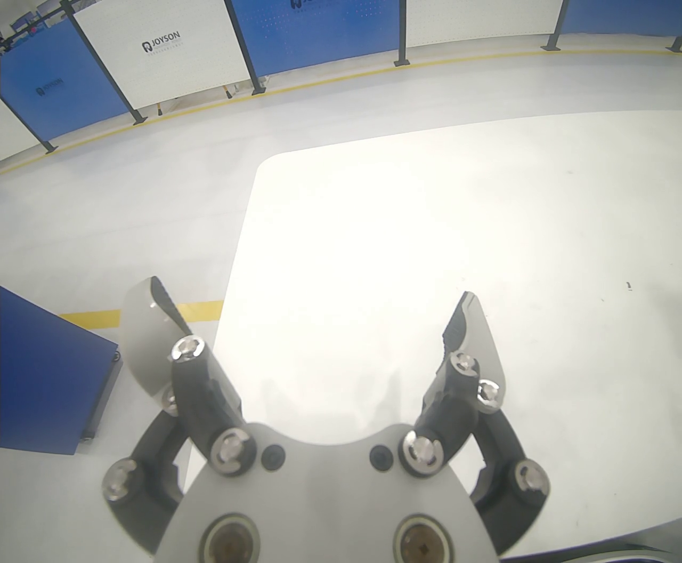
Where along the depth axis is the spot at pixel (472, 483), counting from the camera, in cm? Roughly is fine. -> 19 centimeters
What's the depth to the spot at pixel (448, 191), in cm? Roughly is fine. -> 39 centimeters
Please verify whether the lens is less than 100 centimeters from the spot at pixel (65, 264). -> no
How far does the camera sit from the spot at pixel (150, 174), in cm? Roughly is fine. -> 211 centimeters
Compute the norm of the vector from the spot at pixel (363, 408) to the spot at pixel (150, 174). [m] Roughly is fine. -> 2.66 meters
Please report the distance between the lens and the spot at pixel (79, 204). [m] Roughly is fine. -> 2.06 meters
